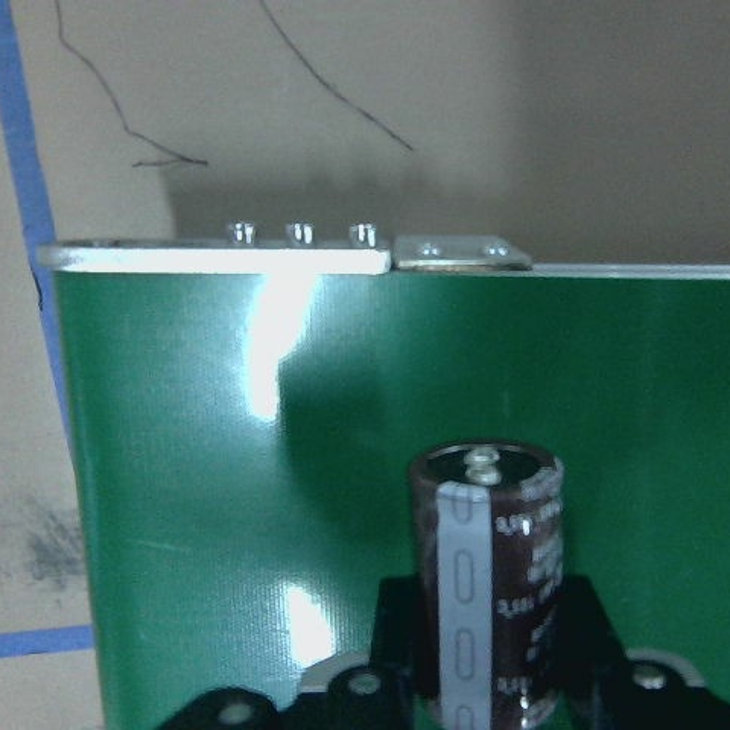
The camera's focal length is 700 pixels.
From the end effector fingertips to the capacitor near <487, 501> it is 44 millimetres.
